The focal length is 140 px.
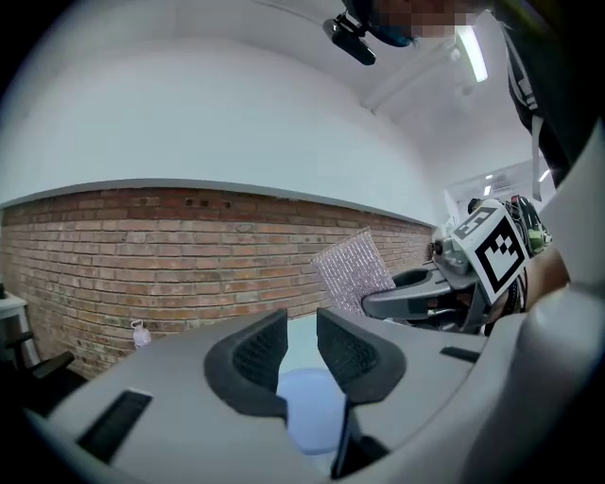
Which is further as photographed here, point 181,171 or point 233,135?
point 233,135

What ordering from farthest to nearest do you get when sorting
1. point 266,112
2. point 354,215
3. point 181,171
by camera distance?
point 354,215 → point 266,112 → point 181,171

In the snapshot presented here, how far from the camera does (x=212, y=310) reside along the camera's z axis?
58.2 cm

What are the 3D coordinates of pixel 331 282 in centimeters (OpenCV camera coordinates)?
(3.6, 5.5, 18.0)

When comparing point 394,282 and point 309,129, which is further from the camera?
point 309,129

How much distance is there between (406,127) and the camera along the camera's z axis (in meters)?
1.846

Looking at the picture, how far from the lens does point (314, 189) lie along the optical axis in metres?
0.792

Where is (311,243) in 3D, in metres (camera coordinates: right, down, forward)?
(0.047, 0.022, 0.898)

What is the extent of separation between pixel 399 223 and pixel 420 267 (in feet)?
5.514

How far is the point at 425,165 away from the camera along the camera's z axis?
2234mm

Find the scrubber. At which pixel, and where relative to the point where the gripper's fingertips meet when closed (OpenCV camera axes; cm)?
[355, 268], offset (5.7, -1.7, 6.1)

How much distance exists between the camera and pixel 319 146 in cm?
86.2

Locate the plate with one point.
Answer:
(311, 406)

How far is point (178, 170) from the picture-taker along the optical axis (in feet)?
1.517

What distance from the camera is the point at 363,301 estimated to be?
158mm

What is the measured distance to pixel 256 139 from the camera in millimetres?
653

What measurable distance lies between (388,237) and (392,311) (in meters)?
1.466

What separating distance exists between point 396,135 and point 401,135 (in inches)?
11.85

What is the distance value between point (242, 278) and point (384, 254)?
4.110 feet
